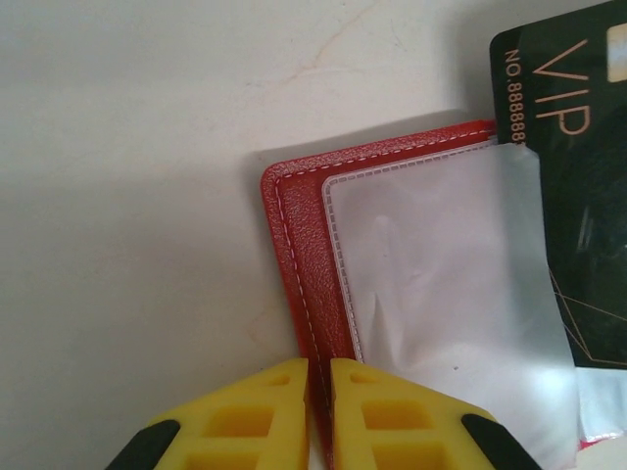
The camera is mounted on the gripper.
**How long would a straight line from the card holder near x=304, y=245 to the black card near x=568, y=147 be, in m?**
Approximately 0.063 m.

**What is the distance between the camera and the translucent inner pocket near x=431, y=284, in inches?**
It's roughly 3.7 in from the lens.

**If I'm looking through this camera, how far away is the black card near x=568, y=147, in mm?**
I'd say 85 mm.

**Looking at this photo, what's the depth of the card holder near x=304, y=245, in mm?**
Roughly 86 mm from the viewpoint.

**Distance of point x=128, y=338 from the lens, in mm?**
The depth is 81 mm.

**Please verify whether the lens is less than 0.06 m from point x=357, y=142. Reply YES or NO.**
NO

